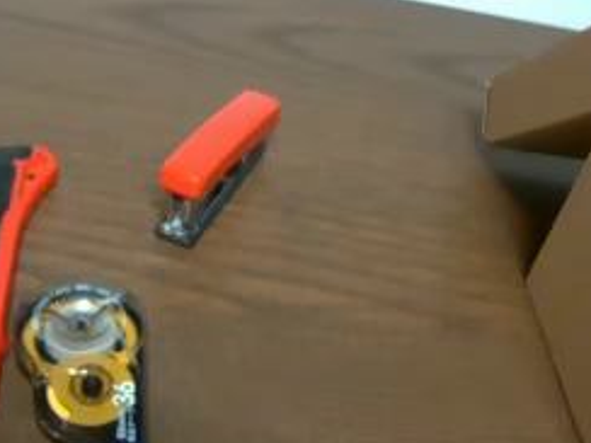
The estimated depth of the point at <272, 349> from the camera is 31.5 cm.
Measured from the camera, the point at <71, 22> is 48.6 cm away.
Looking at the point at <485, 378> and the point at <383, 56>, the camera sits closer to the point at <485, 378>.
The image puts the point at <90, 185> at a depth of 37.3 cm.
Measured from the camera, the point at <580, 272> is 32.2 cm away.
